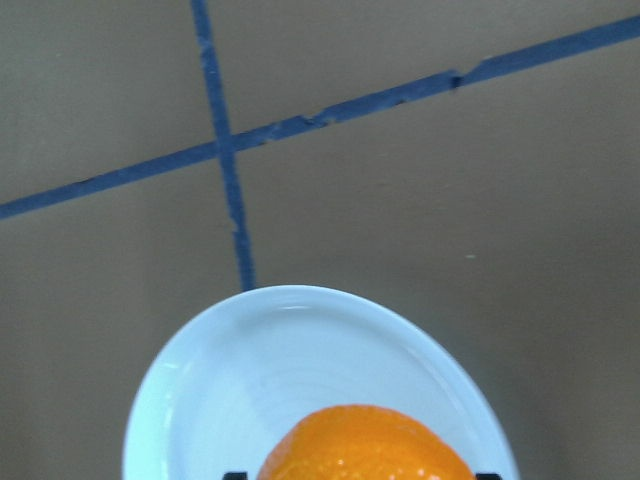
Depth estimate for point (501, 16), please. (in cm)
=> 22.3 centimetres
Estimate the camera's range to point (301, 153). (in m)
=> 0.247 metres
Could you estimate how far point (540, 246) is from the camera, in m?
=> 0.211 metres
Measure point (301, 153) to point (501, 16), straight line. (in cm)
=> 11.8 centimetres
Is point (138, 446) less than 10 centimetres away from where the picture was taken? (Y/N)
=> N
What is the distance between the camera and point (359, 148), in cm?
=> 23.8 centimetres
